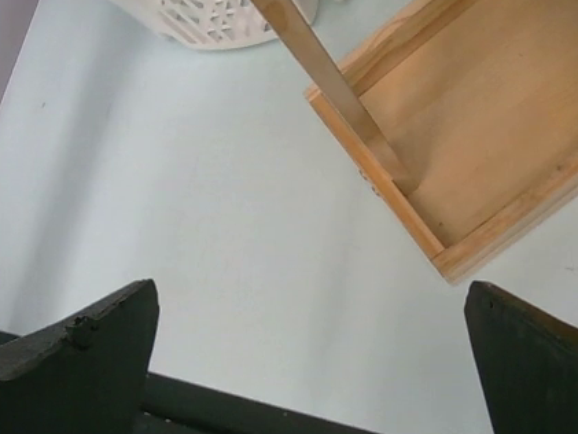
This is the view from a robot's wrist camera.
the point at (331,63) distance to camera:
13 inches
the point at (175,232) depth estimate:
25 inches
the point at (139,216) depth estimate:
26 inches
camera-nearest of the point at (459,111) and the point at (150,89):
the point at (459,111)
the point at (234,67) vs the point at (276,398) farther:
the point at (234,67)
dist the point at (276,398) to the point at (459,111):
13 inches
